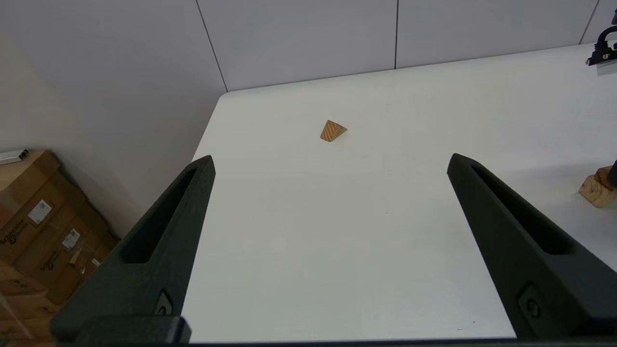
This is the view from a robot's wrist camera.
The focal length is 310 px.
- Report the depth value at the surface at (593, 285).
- 2.5 inches
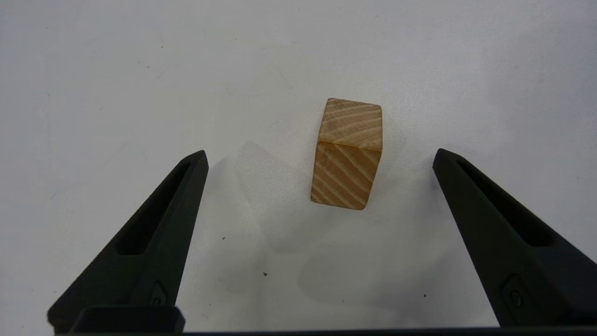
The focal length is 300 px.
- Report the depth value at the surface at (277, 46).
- 5.7 inches
